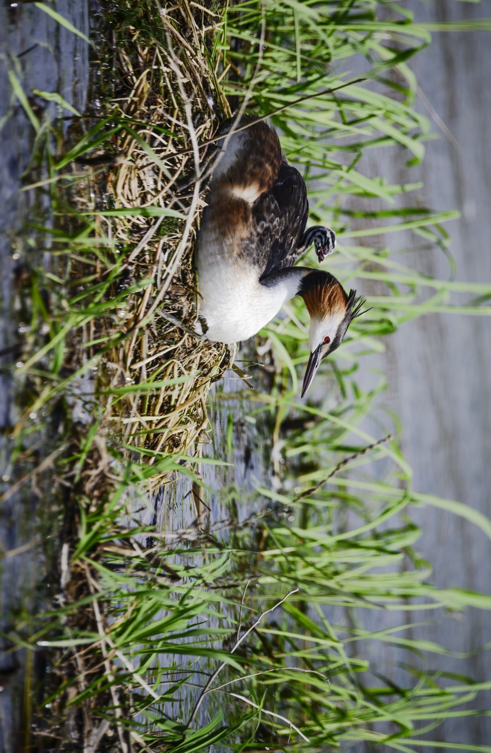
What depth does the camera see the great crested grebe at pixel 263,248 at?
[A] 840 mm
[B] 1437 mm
A
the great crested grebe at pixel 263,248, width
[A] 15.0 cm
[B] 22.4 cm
A
